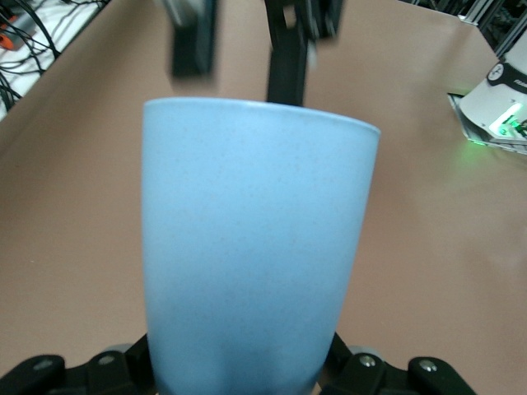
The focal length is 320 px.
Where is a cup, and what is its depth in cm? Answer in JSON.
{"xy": [255, 187], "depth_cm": 9.0}
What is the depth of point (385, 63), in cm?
89.8
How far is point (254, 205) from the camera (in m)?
0.091
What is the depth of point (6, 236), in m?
0.415
